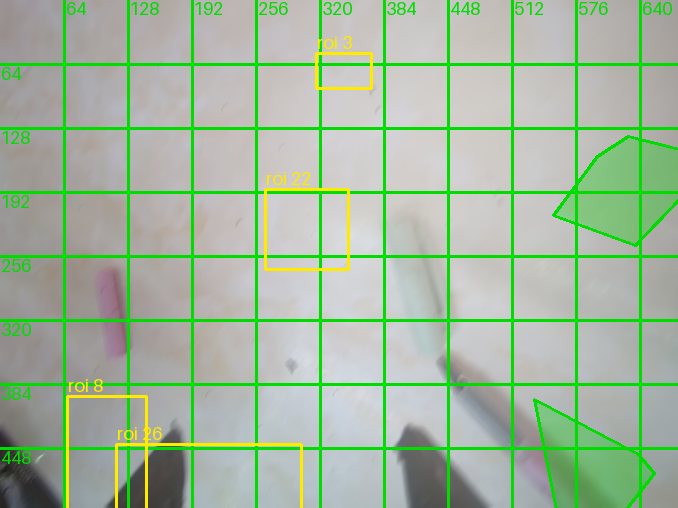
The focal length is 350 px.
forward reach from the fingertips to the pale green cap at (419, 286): 6.6 cm
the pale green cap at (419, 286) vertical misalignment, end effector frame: up by 0.5 cm
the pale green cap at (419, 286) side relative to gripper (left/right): right
